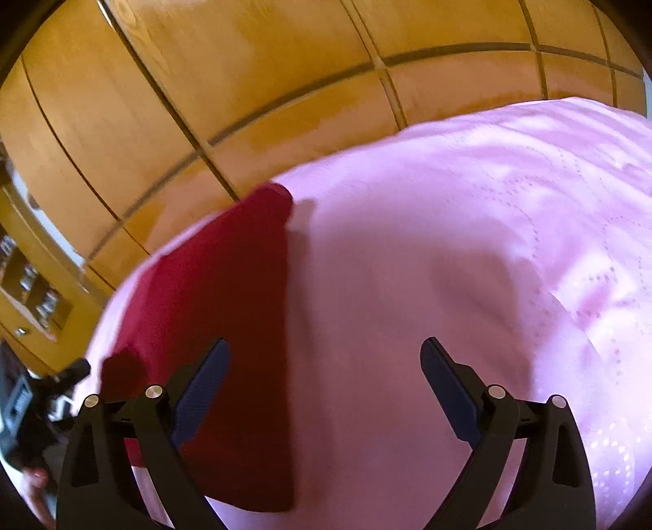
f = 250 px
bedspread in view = True
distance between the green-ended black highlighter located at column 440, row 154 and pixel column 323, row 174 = Not visible
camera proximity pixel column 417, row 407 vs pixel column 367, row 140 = Pixel column 417, row 407
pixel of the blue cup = Not visible
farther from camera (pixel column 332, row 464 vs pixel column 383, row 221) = Pixel column 383, row 221
